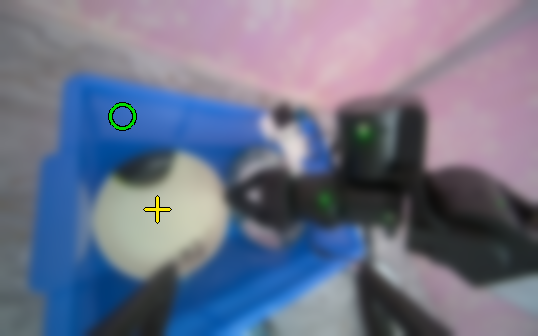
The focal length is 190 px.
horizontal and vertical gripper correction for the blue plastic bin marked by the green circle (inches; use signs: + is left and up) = 6.5, 1.5
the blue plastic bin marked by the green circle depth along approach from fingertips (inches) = 6.2
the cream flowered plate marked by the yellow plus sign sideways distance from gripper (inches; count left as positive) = 5.4
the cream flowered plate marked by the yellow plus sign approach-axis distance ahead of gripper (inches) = 5.1
